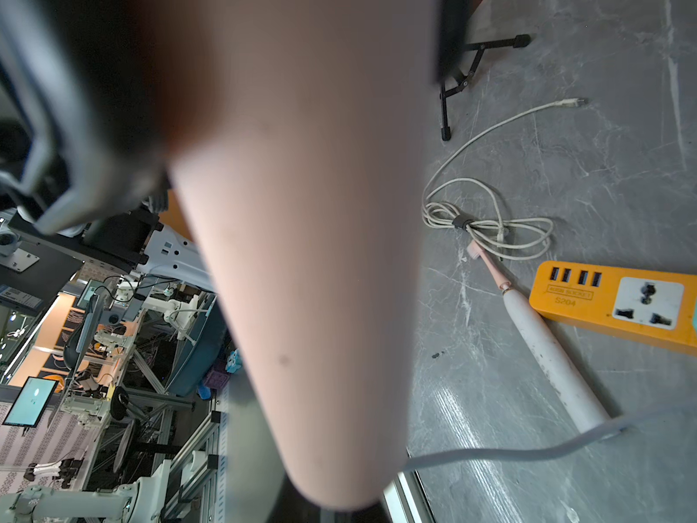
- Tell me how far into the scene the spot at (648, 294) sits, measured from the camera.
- 248 mm
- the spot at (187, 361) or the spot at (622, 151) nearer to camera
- the spot at (622, 151)
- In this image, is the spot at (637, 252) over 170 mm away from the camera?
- yes
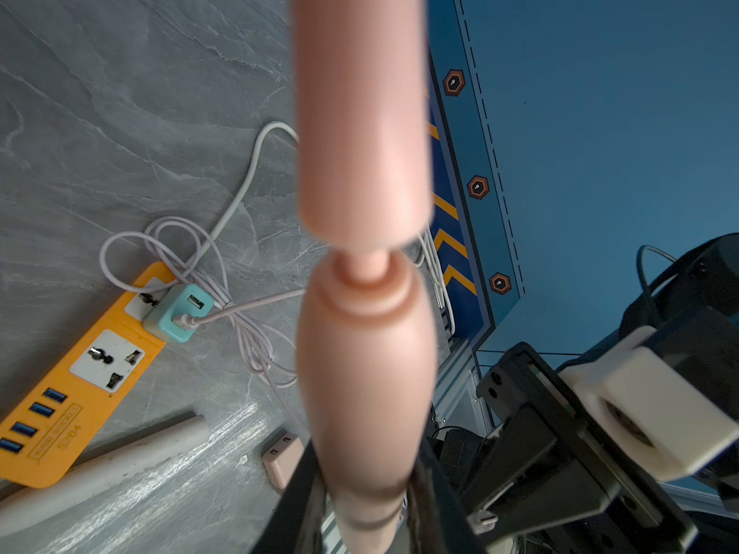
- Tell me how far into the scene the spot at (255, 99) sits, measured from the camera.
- 387 mm
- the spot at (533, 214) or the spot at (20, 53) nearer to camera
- the spot at (20, 53)
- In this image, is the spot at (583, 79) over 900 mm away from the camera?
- no
